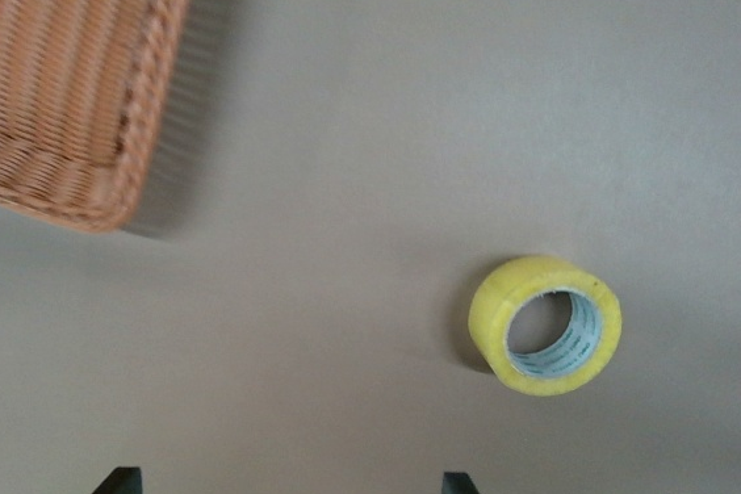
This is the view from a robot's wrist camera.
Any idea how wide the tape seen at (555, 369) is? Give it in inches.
4.7 in
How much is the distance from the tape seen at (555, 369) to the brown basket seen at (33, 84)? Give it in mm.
474 mm
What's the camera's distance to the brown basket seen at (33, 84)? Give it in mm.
381 mm
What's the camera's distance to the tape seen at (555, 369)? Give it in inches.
17.0 in
